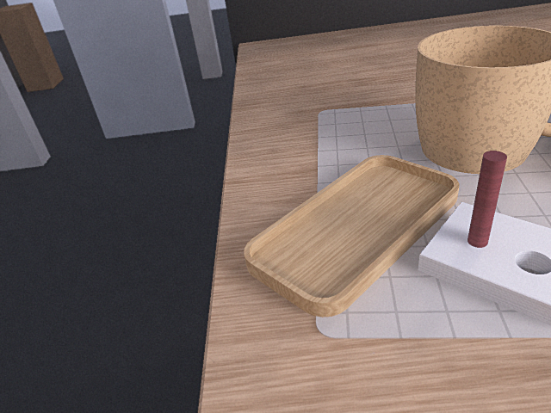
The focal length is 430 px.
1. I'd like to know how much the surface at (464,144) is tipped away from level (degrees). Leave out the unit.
81
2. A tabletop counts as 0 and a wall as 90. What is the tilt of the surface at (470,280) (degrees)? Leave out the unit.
90
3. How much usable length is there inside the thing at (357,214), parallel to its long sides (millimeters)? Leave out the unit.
145
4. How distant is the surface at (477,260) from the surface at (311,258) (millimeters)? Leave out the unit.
94
